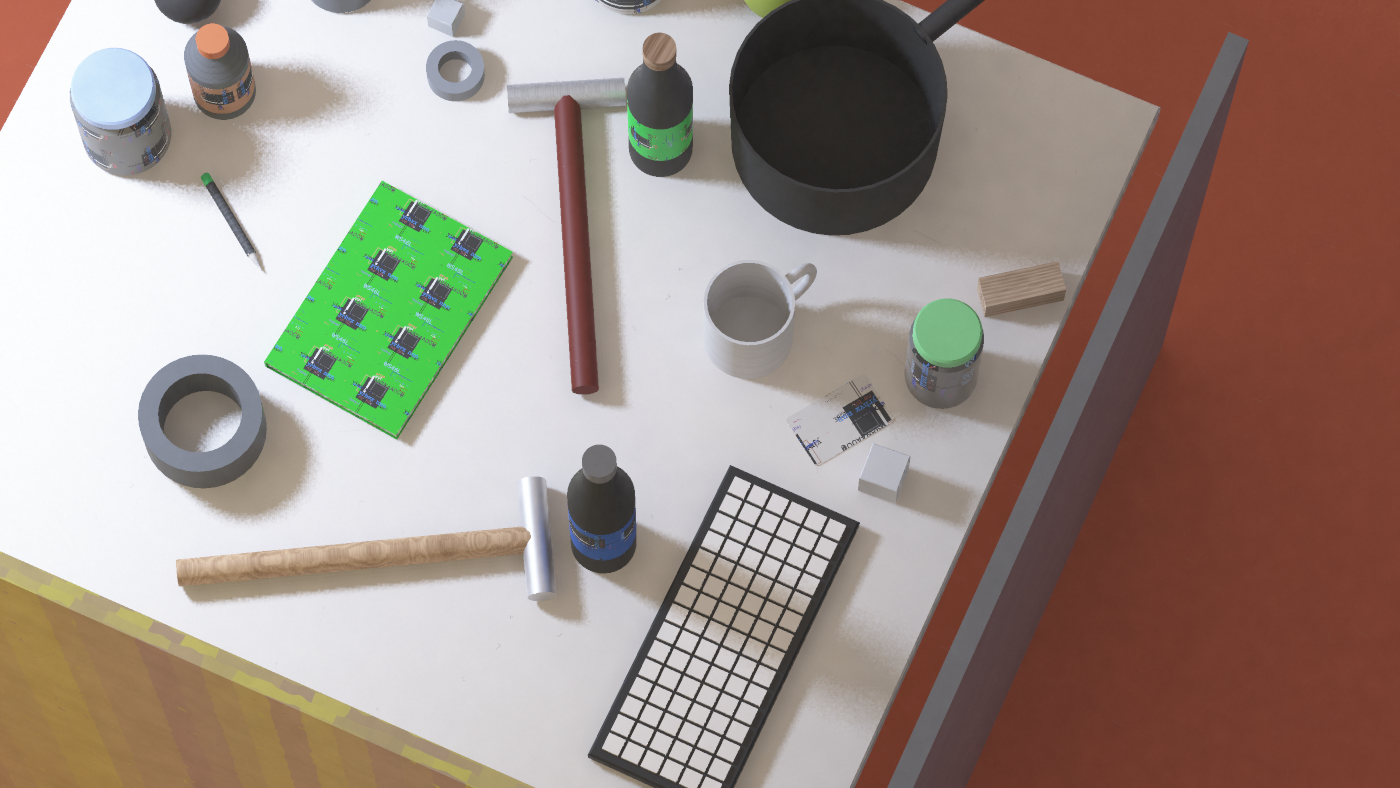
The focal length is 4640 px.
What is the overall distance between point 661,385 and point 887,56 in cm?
38.8

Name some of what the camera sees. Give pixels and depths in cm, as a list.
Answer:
- bottle (602, 512): 405.8 cm

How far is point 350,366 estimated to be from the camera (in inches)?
167.52

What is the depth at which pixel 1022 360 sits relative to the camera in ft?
14.021

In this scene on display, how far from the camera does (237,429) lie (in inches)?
165.28

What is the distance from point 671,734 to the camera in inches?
162.88

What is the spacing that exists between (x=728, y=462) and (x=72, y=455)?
1.967 ft

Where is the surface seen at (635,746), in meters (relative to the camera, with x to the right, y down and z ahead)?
(-0.057, 0.314, 4.133)

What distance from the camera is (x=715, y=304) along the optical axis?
4267 mm

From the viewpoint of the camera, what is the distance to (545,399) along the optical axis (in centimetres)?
425.9

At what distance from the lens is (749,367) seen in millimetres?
4237

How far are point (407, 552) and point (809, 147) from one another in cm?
54.5

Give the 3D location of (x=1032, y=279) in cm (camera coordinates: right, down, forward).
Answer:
(30.6, -10.5, 427.0)

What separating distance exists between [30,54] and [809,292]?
45.09 inches

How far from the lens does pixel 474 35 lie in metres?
4.380
